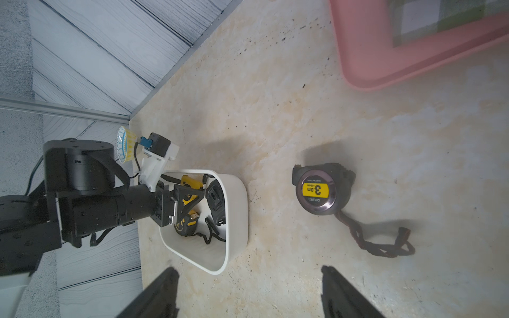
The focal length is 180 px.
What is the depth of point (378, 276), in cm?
20.7
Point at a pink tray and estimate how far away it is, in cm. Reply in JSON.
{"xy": [375, 64], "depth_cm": 20.1}
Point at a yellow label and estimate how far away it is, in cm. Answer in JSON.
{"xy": [317, 190], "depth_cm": 21.2}
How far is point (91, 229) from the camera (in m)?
0.237
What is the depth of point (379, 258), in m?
0.206
